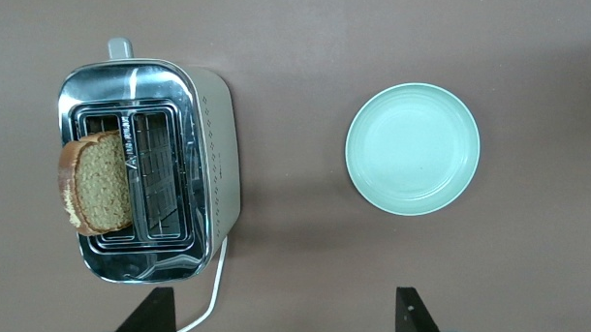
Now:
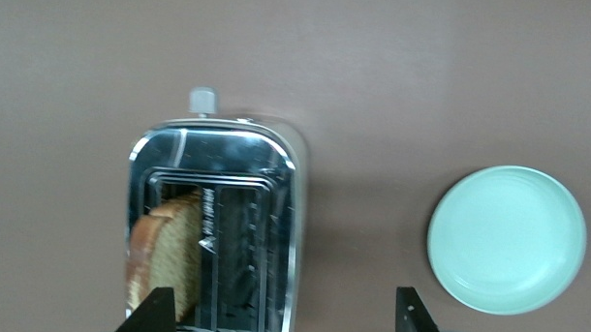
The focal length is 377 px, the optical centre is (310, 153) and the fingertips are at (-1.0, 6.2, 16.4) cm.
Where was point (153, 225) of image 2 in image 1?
[78, 147]
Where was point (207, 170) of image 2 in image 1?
[121, 101]
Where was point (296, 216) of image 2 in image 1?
[202, 131]
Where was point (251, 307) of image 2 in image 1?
[177, 212]
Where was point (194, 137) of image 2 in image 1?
[106, 75]
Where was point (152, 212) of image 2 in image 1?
[79, 139]
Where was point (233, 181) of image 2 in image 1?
[144, 108]
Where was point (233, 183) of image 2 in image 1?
[145, 109]
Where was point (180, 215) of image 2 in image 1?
[105, 141]
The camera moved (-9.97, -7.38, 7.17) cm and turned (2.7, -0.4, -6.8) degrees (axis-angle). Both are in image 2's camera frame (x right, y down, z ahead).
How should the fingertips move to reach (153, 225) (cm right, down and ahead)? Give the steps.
Match in image 1: (78, 147)
Lens distortion: small
With the camera's turn undone = (78, 147) rotated by (-2.7, 0.4, 6.8) degrees = (83, 138)
Shift in y = 138 - 225 = -87 px
Pixels from centre = 138 - 153 = -15 px
Depth = (focal length * move down - pixels from centre * move ahead) / shift = (377 * (-7.38) - (-15) * 7.17) / (-87) = (-2782.26 - (-107.55)) / (-87) = -2674.71 / (-87) = 30.7 cm
Right of the camera: about -12.9 cm
Down from the camera: about 6.0 cm
Offset = (right, down, depth) - fingertips = (-12.9, 6.0, 30.7) - (-1.0, 6.2, 16.4) = (-11.9, -0.2, 14.3) cm
Between the fingers? no
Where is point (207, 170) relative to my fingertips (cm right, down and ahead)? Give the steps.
Match in image 1: (121, 101)
Lens distortion: small
With the camera's turn undone = (121, 101) rotated by (-2.7, 0.4, 6.8) degrees = (132, 98)
Shift in x = 132 - 207 = -75 px
Pixels from centre = 132 - 310 = -178 px
Depth = (focal length * move right - pixels from centre * move ahead) / shift = (377 * (-9.97) - (-178) * 7.17) / (-75) = (-3758.69 - (-1276.26)) / (-75) = -2482.43 / (-75) = 33.1 cm
Right of the camera = (x - centre x) * depth / focal length = (207 - 310) * 33.1 / 377 = -9.0 cm
Down from the camera = (y - centre y) * depth / focal length = (170 - 153) * 33.1 / 377 = 1.5 cm
Offset = (right, down, depth) - fingertips = (-9.0, 1.5, 33.1) - (-1.0, 6.2, 16.4) = (-8.0, -4.7, 16.7) cm
Between the fingers? no
